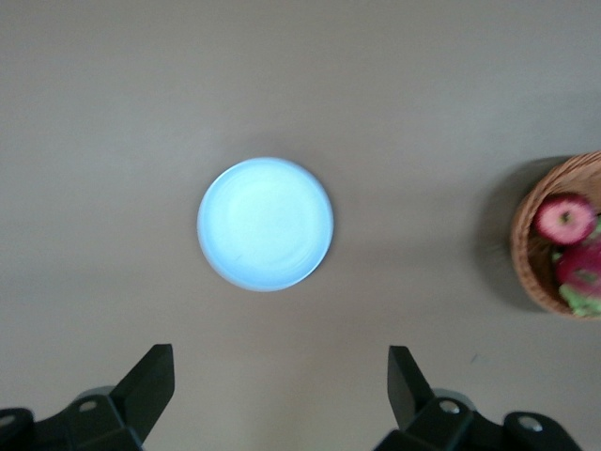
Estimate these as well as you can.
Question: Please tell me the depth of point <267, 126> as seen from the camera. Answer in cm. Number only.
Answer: 54.5

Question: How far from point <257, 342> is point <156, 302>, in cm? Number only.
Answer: 17.9

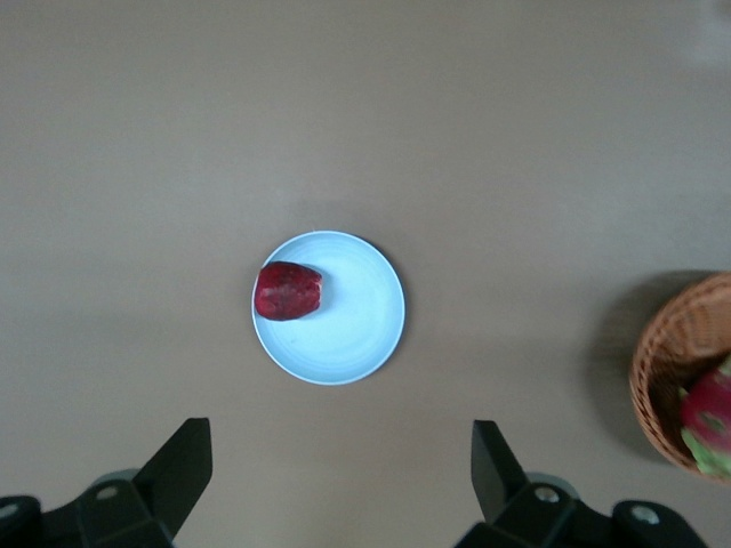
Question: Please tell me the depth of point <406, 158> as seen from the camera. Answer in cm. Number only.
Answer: 56.3

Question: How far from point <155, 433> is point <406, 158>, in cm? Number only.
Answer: 52.3

